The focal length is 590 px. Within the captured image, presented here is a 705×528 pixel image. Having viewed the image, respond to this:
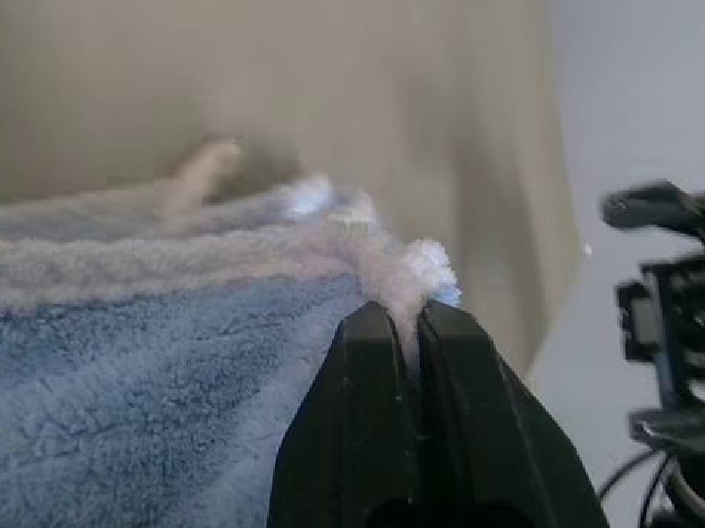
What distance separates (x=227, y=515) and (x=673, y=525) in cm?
34.7

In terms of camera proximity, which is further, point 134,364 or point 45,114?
point 45,114

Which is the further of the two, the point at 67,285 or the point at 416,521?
the point at 67,285

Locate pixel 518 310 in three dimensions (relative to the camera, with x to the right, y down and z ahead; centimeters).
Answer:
(12.6, 3.6, 44.4)

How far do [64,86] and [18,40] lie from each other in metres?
0.01

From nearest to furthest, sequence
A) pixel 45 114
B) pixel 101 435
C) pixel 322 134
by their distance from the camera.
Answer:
pixel 101 435
pixel 45 114
pixel 322 134

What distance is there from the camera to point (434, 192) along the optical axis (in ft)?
1.00

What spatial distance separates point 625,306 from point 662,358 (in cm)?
2.7

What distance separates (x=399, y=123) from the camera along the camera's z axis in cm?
27.6

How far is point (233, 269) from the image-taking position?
116 mm

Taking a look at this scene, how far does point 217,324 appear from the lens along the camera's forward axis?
0.11 metres

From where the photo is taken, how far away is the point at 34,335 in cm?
8.4

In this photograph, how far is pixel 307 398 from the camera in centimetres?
7.4

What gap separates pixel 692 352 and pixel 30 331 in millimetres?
249

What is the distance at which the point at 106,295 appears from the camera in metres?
0.10

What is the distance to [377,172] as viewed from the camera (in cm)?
25.3

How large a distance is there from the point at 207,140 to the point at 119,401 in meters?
0.09

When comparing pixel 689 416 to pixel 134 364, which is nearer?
pixel 134 364

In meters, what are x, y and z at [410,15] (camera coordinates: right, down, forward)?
(0.029, -0.126, 0.294)

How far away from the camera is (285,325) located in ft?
0.39

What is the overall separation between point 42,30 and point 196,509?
0.10 m

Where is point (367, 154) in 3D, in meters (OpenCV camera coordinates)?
(0.006, -0.046, 0.246)

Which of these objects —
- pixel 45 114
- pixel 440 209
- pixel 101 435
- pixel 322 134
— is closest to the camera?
pixel 101 435
